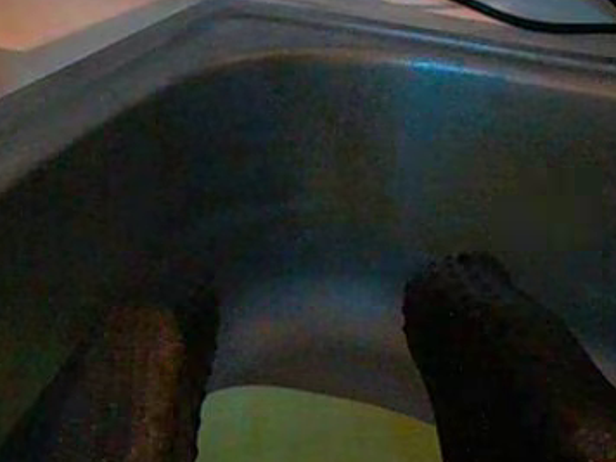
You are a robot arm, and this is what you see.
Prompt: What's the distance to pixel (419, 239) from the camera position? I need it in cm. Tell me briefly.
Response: In camera coordinates, pixel (419, 239) has a depth of 39.2 cm.

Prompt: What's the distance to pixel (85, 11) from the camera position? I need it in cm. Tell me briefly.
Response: In camera coordinates, pixel (85, 11) has a depth of 36.7 cm.

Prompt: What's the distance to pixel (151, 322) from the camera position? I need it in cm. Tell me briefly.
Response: In camera coordinates, pixel (151, 322) has a depth of 7.7 cm.

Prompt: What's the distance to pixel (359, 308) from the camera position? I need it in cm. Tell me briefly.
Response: In camera coordinates, pixel (359, 308) has a depth of 40.3 cm.

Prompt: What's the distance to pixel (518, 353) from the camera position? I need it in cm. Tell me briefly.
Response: In camera coordinates, pixel (518, 353) has a depth of 7.5 cm.

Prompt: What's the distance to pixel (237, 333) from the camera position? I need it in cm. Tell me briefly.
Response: In camera coordinates, pixel (237, 333) has a depth of 37.3 cm.

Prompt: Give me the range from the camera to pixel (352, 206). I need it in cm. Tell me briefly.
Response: From the viewpoint of this photo, pixel (352, 206) is 38.4 cm away.

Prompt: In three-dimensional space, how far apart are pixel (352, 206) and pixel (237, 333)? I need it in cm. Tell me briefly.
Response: A string stretched from pixel (352, 206) to pixel (237, 333) would measure 9.3 cm.

